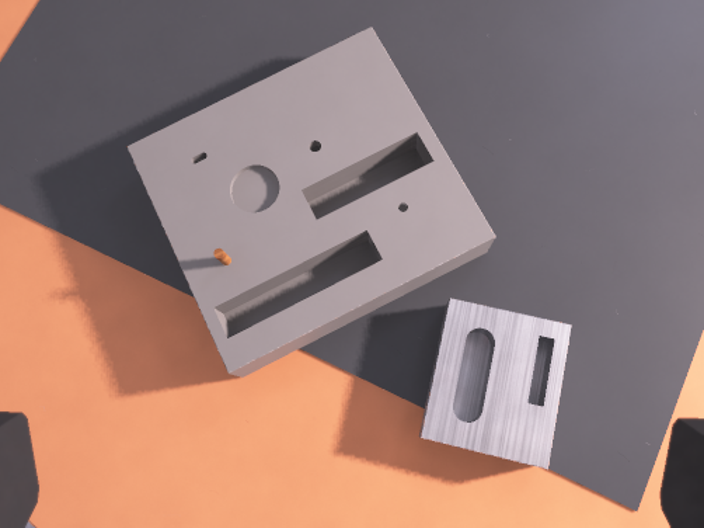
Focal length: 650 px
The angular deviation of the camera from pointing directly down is 14 deg.
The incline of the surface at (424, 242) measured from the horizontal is 0 deg.
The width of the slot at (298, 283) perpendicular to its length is 0.021 metres.
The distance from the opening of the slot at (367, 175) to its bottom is 0.026 metres.
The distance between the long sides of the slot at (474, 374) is 0.018 metres.
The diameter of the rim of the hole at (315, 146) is 0.008 metres.
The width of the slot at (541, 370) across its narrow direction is 0.009 metres.
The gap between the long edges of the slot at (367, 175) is 0.023 metres.
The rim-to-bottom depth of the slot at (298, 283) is 0.025 metres.
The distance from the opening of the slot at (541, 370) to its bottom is 0.017 metres.
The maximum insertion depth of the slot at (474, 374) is 0.019 metres.
